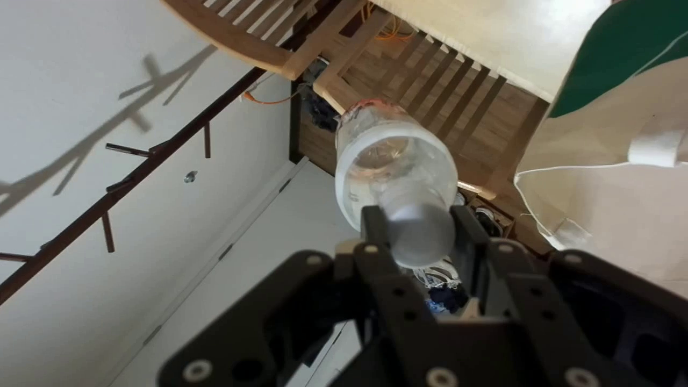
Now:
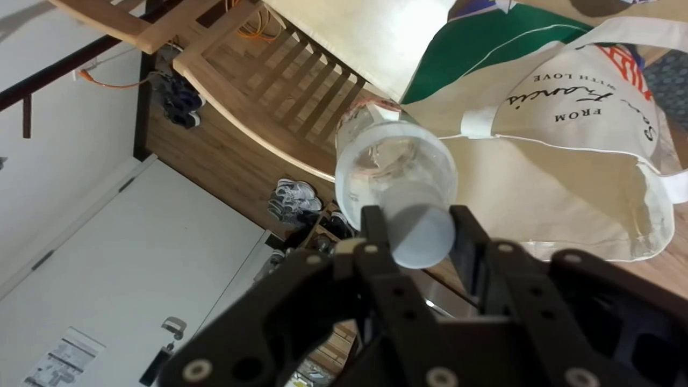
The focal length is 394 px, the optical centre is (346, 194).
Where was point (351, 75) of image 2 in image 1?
[491, 72]
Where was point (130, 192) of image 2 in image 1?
[288, 192]
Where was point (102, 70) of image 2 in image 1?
[261, 89]
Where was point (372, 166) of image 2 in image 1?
moved
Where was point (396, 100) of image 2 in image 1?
[546, 98]
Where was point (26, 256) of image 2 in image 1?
[214, 248]
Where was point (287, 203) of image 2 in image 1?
hidden
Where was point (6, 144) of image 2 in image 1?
[196, 160]
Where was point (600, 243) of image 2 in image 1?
out of view
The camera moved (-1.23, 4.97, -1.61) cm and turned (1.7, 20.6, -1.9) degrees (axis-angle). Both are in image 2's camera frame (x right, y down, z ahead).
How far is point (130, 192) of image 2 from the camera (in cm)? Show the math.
In image 1: (288, 192)
Lens distortion: small
With the camera's turn undone = (288, 192) rotated by (-1.7, -20.6, 1.9) degrees = (128, 200)
Shift in y = 200 − 192 = 8 px, too small to triangulate
Depth ≈ 256.6 cm
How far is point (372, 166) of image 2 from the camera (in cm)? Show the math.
In image 1: it moved, so can't triangulate
Depth ≈ 19.9 cm
